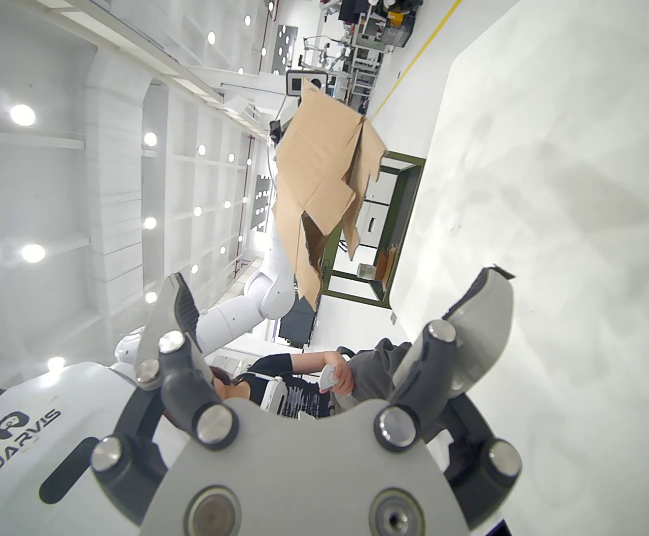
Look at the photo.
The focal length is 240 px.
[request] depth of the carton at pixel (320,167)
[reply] That's 0.20 meters.
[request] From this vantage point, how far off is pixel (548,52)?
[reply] Roughly 0.24 meters from the viewpoint.
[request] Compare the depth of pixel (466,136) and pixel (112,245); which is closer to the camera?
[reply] Pixel (466,136) is nearer the lens.
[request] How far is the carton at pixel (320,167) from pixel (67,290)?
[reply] Somewhere around 5.04 meters.
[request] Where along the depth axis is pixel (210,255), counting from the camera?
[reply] Depth: 6.49 meters.
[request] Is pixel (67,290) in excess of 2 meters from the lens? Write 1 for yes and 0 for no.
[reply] 1
